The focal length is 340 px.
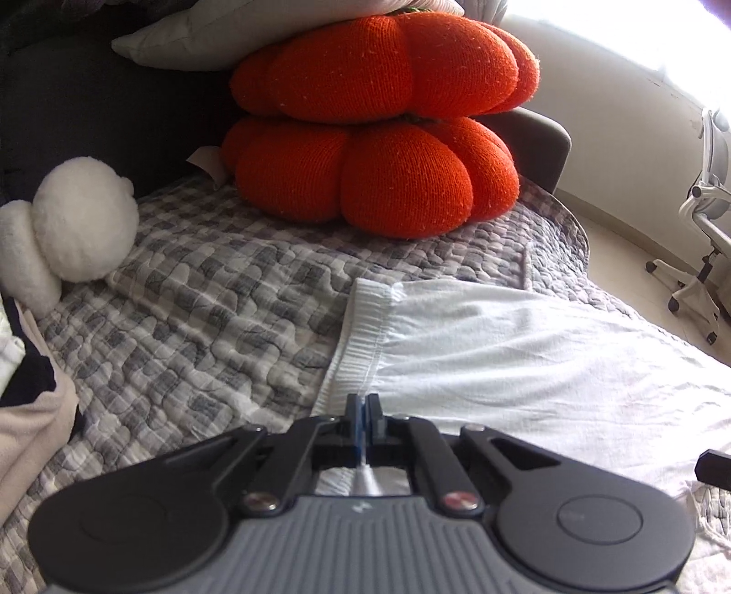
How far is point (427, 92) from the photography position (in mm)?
244

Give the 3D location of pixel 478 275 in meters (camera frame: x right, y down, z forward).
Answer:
(0.106, -0.041, 0.292)

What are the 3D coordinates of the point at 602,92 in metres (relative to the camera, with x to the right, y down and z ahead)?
(1.312, -1.241, 1.165)

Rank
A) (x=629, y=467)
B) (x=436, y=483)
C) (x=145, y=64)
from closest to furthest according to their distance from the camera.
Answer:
(x=436, y=483) → (x=629, y=467) → (x=145, y=64)

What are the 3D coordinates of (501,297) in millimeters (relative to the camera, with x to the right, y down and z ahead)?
(106, -18, 240)

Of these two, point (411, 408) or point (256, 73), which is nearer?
point (411, 408)

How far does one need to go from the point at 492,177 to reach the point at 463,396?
24.2cm

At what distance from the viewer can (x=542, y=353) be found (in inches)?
7.96

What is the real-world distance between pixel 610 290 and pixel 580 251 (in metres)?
0.871

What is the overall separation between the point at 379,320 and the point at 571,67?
6.584ft

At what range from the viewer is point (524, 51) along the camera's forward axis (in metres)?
0.249

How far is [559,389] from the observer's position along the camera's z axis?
18.4 centimetres

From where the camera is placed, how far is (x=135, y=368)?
0.610 feet

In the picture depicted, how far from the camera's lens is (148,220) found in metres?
0.285

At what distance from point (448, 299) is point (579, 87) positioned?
195.4cm

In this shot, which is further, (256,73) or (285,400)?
(256,73)

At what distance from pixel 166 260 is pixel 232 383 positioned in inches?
4.91

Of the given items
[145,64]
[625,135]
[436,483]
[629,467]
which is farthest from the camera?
[625,135]

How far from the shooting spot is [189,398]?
0.581 ft

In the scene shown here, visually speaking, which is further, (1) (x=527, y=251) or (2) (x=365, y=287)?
(1) (x=527, y=251)

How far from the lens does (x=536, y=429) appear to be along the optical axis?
0.164m

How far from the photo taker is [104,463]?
0.140 m

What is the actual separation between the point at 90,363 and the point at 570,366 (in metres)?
0.332
